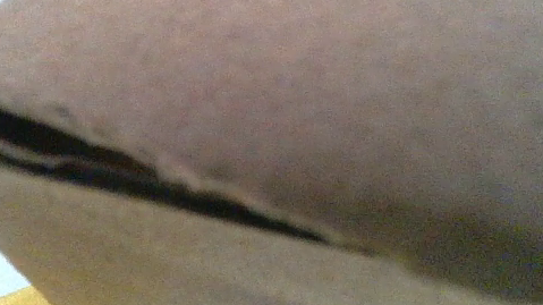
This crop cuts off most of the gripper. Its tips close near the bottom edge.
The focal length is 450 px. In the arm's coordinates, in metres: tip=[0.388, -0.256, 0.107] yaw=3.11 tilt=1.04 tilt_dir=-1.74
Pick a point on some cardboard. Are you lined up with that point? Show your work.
Cardboard: at (277, 150)
Spot straight below the gripper: (231, 292)
Error right in the image ≈ -0.008 m (as if seen from straight overhead; perspective puts the point's pixel right of the landing spot)
Error up in the image ≈ 0.001 m
Image right, in the arm's axes = (cos(yaw), sin(yaw)) = (cos(3.11), sin(3.11)) = (-1.000, 0.032)
Image up, in the arm's axes = (-sin(yaw), cos(yaw)) = (-0.032, -1.000)
Move = error right * image right + error up * image up = -0.008 * (-1.000, 0.032) + 0.001 * (-0.032, -1.000) = (0.008, -0.001) m
Target = tip + move = (0.388, -0.256) + (0.008, -0.001) = (0.396, -0.257) m
Distance to move = sqrt(0.008^2 + (-0.001)^2) = 0.008 m
Lined up (within 0.02 m)? 0.008 < 0.02, so yes
